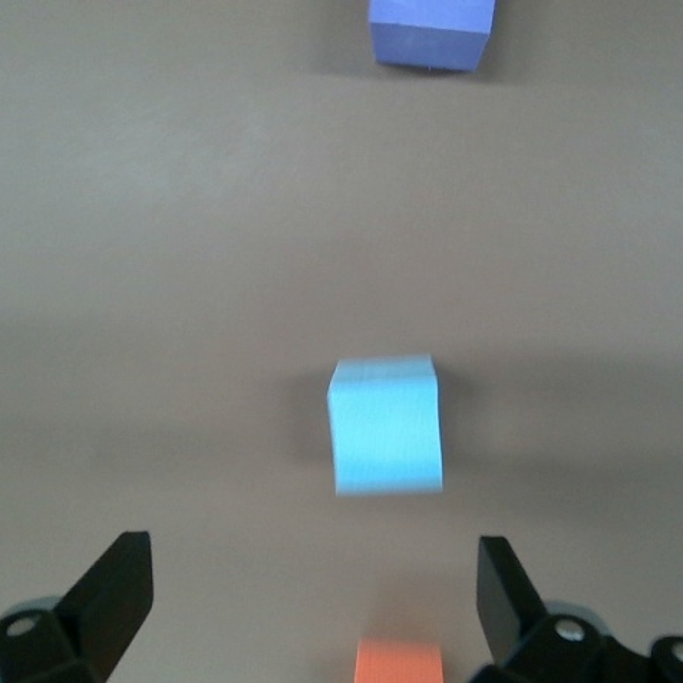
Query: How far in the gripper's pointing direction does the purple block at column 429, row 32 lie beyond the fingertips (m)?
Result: 0.13 m
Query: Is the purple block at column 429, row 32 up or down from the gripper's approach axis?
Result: up
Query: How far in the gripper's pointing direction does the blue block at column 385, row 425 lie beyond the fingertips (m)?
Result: 0.14 m
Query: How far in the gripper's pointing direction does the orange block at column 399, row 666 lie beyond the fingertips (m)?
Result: 0.20 m
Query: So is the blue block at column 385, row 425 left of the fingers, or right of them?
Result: right
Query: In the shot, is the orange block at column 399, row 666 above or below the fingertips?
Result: below
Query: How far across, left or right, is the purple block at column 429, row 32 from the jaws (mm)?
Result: right 48 mm
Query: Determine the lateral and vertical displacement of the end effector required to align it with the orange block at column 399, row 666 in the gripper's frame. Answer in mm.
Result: right 42 mm and down 184 mm
